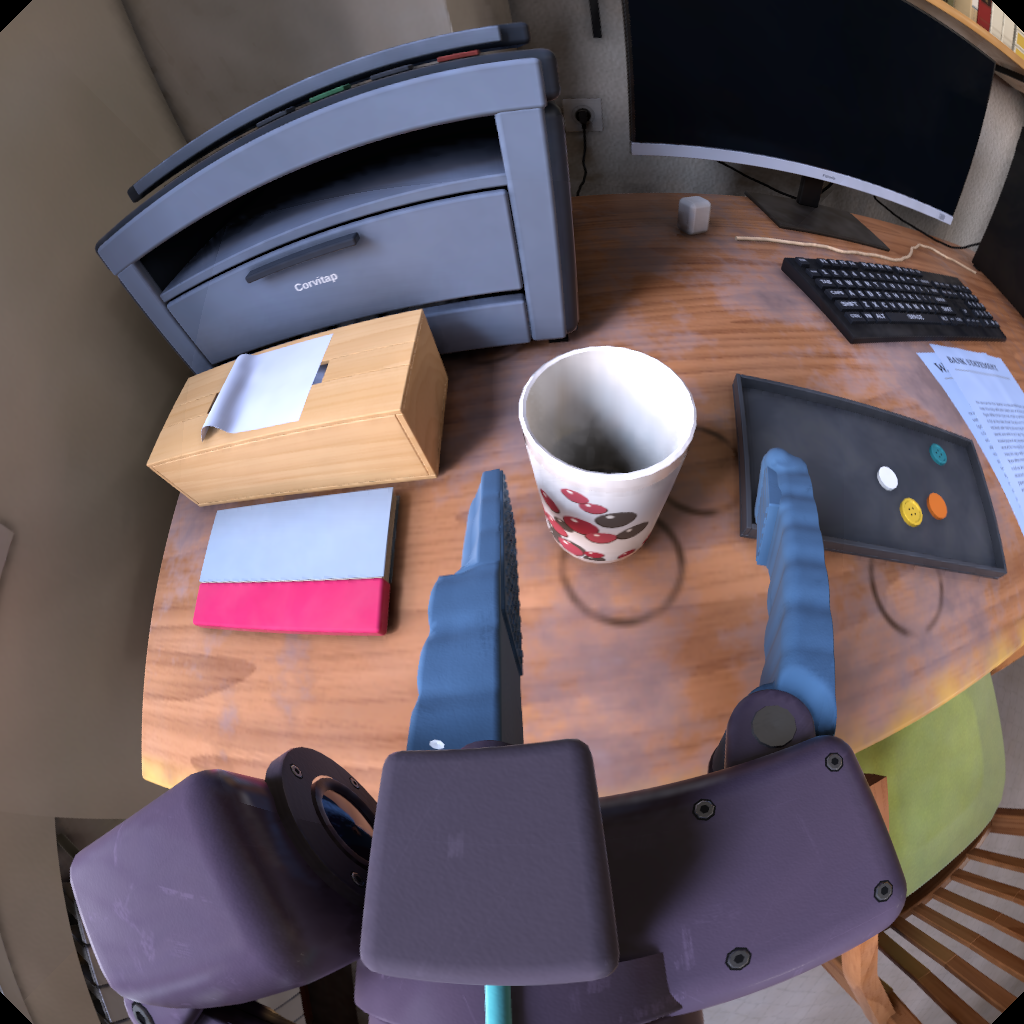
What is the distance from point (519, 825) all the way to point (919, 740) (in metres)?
0.670

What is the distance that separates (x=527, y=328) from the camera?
33.0 centimetres

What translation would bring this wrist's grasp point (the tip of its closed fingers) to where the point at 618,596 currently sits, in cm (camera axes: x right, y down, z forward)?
(6.5, 5.7, 4.4)

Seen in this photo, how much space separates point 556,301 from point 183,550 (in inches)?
15.87

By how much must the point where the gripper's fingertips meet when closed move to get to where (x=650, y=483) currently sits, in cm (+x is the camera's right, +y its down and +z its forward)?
(5.8, -0.6, -3.5)

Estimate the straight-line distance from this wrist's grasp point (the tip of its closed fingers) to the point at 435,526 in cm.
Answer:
10.1

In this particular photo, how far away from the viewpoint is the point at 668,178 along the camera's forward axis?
0.718 metres

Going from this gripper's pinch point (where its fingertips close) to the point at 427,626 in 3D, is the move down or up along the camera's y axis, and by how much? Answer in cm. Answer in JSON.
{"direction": "down", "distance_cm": 7.8}

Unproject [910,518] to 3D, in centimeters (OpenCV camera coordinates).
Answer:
(30.8, 0.5, 22.4)

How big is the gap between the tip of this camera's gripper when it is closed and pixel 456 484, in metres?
0.107

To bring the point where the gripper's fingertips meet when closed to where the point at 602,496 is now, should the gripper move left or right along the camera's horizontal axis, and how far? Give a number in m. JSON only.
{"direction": "right", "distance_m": 0.039}

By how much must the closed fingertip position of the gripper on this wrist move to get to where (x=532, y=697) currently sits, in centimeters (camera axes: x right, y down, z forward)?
(1.2, 11.2, 2.3)

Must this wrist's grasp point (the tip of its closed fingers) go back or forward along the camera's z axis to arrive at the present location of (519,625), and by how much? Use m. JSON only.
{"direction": "back", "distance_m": 0.058}

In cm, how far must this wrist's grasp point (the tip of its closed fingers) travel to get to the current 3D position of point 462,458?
11.9

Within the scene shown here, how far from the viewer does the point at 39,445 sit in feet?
0.895

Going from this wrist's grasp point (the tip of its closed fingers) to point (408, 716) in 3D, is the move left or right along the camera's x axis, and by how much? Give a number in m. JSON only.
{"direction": "left", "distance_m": 0.062}

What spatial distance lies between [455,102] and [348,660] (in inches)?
14.01

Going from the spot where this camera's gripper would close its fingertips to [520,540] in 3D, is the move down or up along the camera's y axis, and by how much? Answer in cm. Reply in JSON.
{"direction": "down", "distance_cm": 2.4}

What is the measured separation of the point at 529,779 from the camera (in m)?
0.049

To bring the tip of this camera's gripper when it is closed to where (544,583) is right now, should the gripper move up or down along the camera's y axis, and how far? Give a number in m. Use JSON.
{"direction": "down", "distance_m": 0.050}
